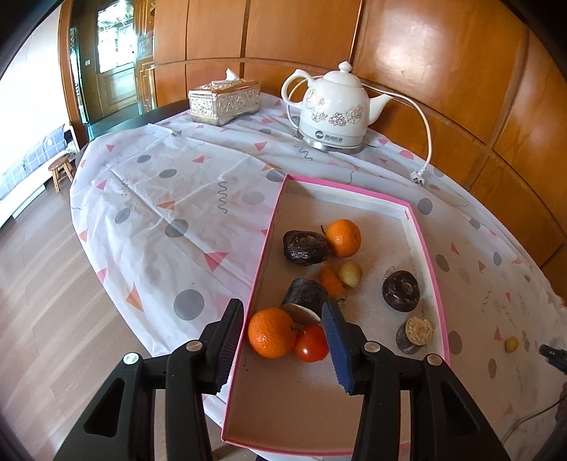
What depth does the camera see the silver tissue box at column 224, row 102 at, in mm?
424mm.
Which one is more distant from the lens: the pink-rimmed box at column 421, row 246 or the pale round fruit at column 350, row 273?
The pink-rimmed box.
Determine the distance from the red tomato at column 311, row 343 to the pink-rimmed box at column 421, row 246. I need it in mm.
188mm.
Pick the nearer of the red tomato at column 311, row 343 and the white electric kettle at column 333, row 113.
The red tomato.
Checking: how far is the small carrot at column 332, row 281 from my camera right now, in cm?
19.4cm.
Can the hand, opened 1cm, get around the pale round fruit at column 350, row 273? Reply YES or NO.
NO.
